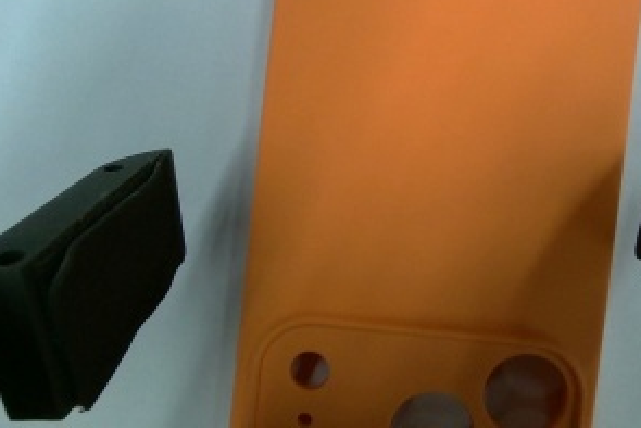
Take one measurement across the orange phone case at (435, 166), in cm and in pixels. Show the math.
True size ≈ 6.9 cm
Edges: (261, 147), (618, 186)
Size in pixels = √((618 − 261)² + (186 − 147)²) = 359 px
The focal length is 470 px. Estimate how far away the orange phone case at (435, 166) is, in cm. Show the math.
Distance = focal length × true size / size in pixels = 470 × 6.9 / 359 = 9.0 cm
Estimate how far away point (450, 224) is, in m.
0.10
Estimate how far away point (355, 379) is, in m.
0.10
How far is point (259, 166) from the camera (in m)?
0.10
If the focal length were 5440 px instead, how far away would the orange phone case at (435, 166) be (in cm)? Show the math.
Distance = focal length × true size / size in pixels = 5440 × 6.9 / 359 = 104.6 cm
